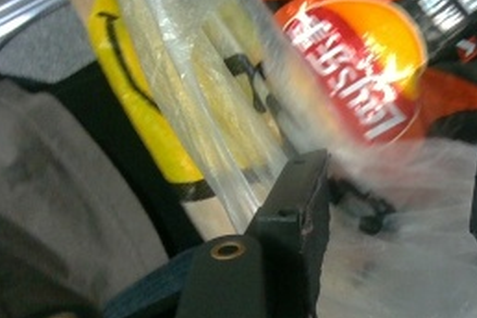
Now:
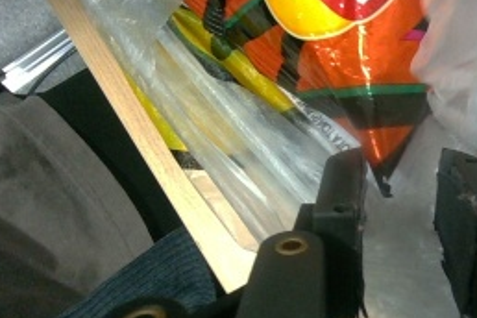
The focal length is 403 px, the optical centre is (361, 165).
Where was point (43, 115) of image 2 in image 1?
[58, 117]
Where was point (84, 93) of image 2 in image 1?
[98, 94]
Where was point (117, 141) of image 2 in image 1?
[131, 148]
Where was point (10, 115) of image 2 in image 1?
[24, 115]
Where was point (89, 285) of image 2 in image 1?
[100, 293]
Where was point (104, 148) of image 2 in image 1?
[117, 155]
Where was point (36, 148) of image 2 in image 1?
[50, 152]
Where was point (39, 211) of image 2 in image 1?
[53, 217]
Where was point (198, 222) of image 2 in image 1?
hidden
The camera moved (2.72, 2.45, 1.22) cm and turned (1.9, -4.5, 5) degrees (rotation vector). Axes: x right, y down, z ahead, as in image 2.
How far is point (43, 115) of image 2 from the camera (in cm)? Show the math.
Match in image 1: (58, 117)
Lens distortion: small
Corrected for the turn = (58, 117) rotated by (-1.9, 4.5, -5) degrees = (103, 156)
Shift in x = 103 - 43 = 60 px
Pixels from centre = 103 - 361 = -258 px
Depth = (focal length * move right - pixels from centre * move ahead) / shift = (403 * 2.72 - (-258) * 1.22) / 60 = (1096.16 - (-314.76)) / 60 = 1410.92 / 60 = 23.5 cm
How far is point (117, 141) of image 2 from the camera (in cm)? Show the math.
Match in image 1: (131, 148)
Lens distortion: small
Corrected for the turn = (131, 148) rotated by (-1.9, 4.5, -5) degrees = (171, 180)
Shift in x = 171 - 117 = 54 px
Pixels from centre = 171 - 361 = -190 px
Depth = (focal length * move right - pixels from centre * move ahead) / shift = (403 * 2.72 - (-190) * 1.22) / 54 = (1096.16 - (-231.8)) / 54 = 1327.96 / 54 = 24.6 cm
